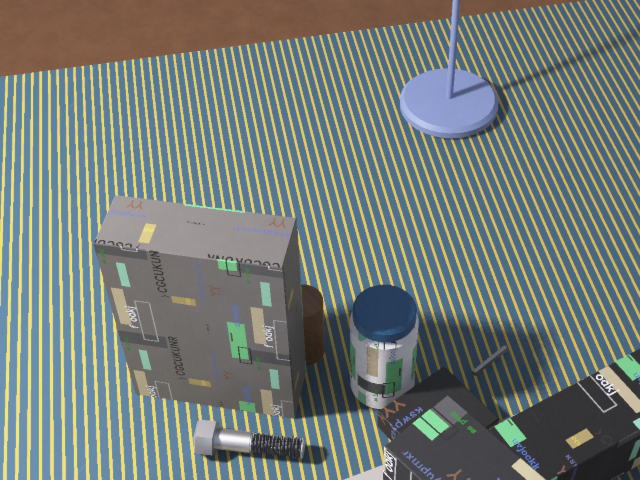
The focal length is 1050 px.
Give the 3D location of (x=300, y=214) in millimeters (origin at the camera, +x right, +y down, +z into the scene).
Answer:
(-22, -29, 1195)

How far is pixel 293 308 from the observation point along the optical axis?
926 mm

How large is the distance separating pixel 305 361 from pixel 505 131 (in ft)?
1.388

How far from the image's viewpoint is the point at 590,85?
1.331 metres

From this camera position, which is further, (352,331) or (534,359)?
(534,359)

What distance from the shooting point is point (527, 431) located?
911mm

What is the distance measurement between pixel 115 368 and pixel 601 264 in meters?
0.526

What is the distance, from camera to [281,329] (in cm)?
90.9

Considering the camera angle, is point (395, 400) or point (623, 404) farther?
point (395, 400)

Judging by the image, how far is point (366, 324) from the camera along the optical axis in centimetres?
93.4

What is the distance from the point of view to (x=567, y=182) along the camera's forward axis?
3.996 feet

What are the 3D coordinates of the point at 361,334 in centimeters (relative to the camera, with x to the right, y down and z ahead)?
(3.7, 8.5, 94.6)

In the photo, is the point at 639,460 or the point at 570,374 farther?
the point at 570,374

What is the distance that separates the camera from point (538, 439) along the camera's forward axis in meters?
0.905

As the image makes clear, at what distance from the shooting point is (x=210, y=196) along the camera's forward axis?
3.995 feet

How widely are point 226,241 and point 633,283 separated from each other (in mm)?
481

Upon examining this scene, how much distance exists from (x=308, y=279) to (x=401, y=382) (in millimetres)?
192

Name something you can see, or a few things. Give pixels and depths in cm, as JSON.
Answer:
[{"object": "bolt", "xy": [243, 441], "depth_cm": 97.2}, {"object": "box", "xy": [206, 303], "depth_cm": 90.2}]
